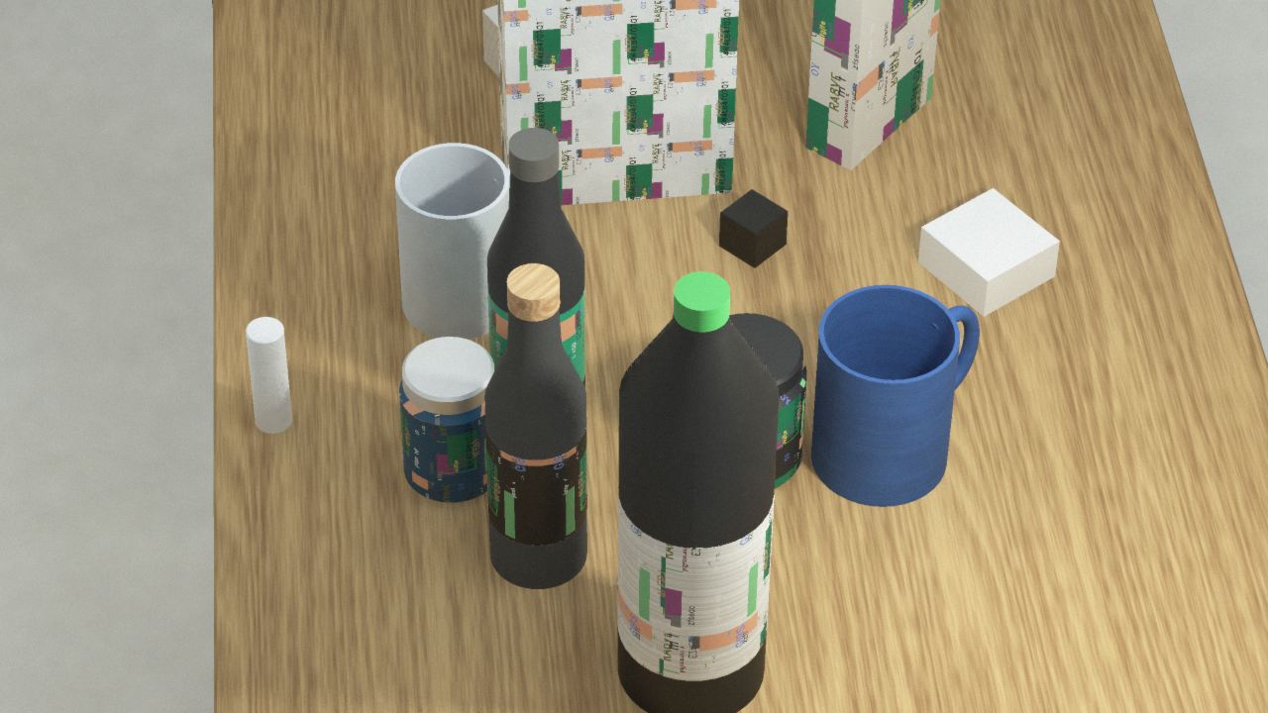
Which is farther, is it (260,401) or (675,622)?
(260,401)

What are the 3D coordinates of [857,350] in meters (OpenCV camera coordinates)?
(0.141, -0.004, 2.113)

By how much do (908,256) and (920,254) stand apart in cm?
1.4

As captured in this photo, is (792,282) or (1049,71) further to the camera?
(1049,71)

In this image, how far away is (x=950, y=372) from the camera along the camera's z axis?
2.042 meters

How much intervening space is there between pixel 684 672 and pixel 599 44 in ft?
1.534

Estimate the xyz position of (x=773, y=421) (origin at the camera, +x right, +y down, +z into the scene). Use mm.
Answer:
(76, 35, 1830)

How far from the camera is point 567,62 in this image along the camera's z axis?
2.204m

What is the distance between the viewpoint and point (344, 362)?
2.184 metres

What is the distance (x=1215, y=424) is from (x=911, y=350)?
20.7 cm

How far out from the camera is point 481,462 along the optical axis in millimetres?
2074

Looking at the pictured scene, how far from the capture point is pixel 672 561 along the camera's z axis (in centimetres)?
187.5

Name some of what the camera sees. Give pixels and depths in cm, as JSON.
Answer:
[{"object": "cube", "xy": [753, 228], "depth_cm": 223.1}, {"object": "mug", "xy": [885, 418], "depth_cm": 204.1}]

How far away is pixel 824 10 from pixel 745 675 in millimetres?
508

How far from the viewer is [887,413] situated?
203.8 centimetres

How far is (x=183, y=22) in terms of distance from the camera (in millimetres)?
3631

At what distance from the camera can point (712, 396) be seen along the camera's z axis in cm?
180.1
